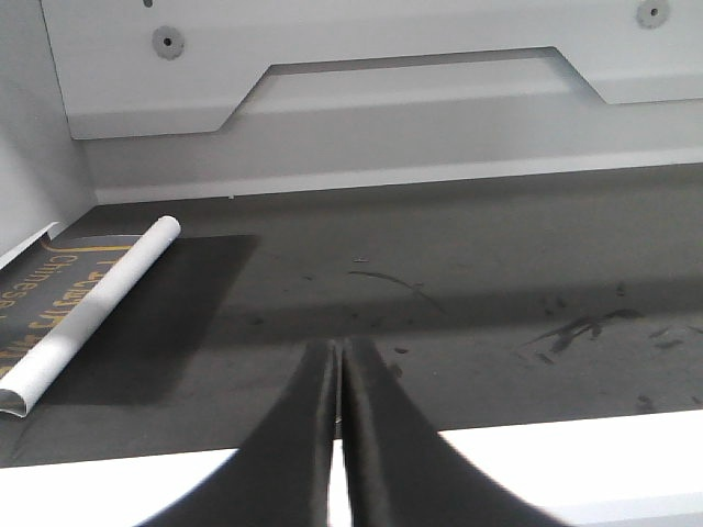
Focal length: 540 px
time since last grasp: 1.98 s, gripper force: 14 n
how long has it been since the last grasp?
it's been 1.98 s since the last grasp.

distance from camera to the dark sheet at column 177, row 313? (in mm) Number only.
601

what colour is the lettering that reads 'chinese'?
orange-gold

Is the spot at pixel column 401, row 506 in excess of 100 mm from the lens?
No.

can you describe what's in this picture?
a partly rolled printed sheet lies at the left of a dark, smudged surface with a pale panel behind it, and dark gripper fingers poke in from the bottom.

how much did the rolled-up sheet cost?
can't tell from the photo

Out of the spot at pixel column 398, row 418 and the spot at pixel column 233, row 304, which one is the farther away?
spot at pixel column 233, row 304

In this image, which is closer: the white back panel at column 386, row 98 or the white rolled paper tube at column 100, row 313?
white rolled paper tube

